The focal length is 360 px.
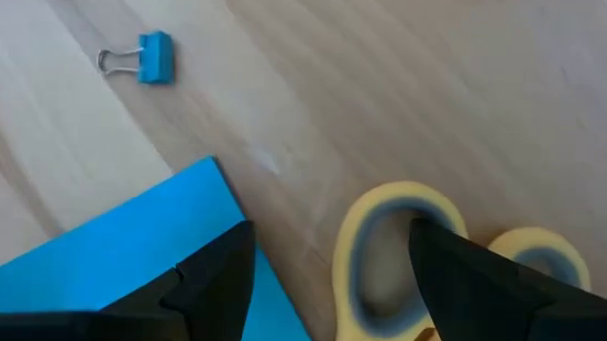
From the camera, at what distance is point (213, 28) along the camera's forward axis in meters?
0.106

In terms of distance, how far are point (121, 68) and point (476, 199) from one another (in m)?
0.112

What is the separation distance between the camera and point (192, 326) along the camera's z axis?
0.060 metres

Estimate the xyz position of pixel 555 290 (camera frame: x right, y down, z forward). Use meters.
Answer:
(0.045, 0.021, 0.063)

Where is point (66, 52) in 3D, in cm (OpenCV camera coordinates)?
(-7.4, -3.7, 10.8)

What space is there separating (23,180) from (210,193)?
0.201 feet

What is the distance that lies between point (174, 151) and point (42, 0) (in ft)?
0.210

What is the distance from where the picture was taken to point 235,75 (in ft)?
0.346

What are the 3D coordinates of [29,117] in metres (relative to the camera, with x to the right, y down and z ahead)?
(-0.086, -0.017, 0.109)

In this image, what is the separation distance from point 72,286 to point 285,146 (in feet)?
0.249

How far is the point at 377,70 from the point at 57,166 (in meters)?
0.102

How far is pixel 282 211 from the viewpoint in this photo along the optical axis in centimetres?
10.5

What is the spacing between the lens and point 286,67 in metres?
0.105

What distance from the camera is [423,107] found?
10.2 centimetres

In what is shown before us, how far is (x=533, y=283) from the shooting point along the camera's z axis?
0.218 feet

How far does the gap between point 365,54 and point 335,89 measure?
13mm

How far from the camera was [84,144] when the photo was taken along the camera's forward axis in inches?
4.25

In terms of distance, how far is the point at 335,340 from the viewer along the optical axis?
0.102 meters
